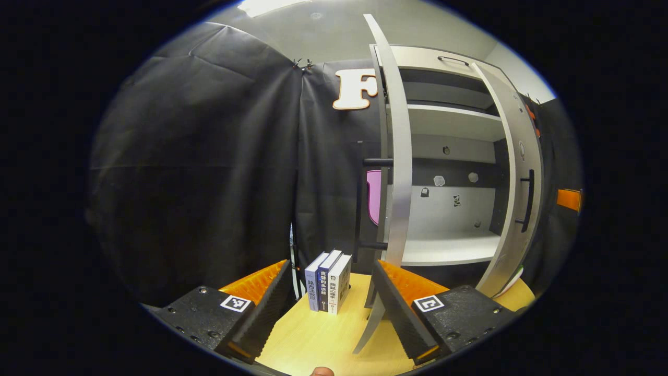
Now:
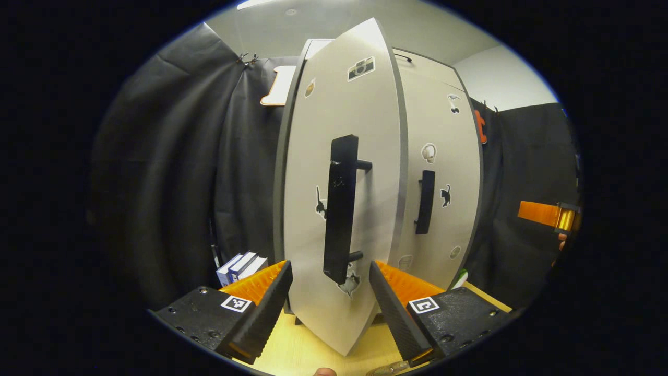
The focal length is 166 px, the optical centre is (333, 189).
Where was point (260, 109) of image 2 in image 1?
[332, 113]
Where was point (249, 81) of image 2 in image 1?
[312, 85]
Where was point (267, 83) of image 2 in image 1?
[334, 87]
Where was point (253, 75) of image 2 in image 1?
[315, 80]
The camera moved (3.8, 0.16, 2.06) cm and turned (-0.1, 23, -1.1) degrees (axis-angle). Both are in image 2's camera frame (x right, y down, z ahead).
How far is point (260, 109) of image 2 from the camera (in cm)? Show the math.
Same point in image 1: (332, 113)
Lens distortion: too large to triangulate
Depth by eye ≈ 39.1 cm
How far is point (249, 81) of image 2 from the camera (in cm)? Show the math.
Same point in image 1: (312, 85)
Lens distortion: too large to triangulate
Depth by eye ≈ 36.6 cm
